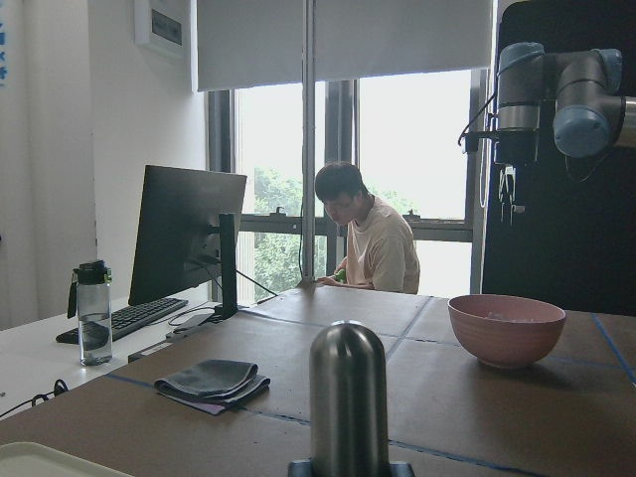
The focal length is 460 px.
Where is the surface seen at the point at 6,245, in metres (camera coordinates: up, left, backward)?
(-0.023, 1.557, -2.298)

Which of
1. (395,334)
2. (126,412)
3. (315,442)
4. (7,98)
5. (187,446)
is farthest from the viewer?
(7,98)

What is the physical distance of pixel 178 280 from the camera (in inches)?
46.83

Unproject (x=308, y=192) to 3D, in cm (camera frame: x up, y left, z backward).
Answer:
(15.2, 3.1, -143.7)

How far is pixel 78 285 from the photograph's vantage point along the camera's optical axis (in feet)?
3.42

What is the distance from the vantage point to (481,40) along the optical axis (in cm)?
237.2

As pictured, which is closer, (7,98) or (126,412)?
(126,412)

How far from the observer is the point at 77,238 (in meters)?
2.28

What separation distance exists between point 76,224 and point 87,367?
143.2 cm

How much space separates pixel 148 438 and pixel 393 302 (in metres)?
0.81

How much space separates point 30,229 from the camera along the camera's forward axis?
7.653 feet

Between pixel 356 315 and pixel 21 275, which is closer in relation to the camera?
pixel 356 315

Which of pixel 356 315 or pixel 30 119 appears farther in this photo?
pixel 30 119

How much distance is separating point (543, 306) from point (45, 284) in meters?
2.36

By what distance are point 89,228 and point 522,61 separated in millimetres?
2073

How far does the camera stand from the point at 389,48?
254.7 cm

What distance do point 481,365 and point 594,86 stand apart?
0.49 meters

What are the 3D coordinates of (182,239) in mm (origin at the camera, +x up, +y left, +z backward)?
(3, 346, -1174)

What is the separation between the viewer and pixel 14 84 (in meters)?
2.21

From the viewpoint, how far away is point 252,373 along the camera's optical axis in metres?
0.72

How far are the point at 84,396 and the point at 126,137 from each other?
201.4 cm

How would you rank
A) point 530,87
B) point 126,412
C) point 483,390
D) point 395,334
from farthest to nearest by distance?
point 395,334
point 530,87
point 483,390
point 126,412

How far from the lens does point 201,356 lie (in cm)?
84.5
